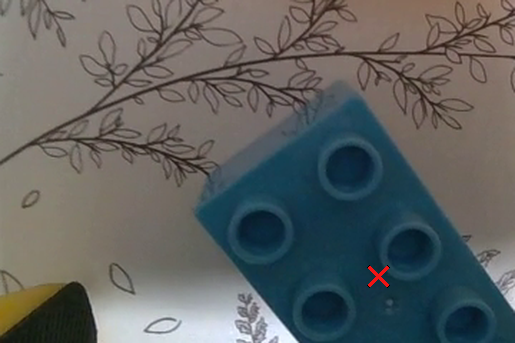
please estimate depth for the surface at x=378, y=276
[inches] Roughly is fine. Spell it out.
three inches
